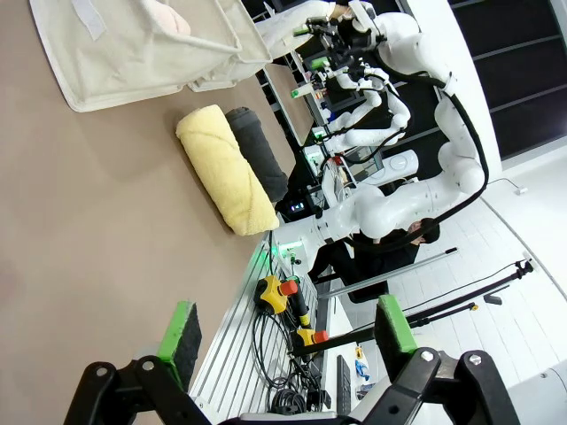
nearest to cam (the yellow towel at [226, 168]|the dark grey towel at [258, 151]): the yellow towel
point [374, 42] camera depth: 68.5 centimeters
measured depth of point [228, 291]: 45.2 centimeters
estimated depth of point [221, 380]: 56.2 centimeters
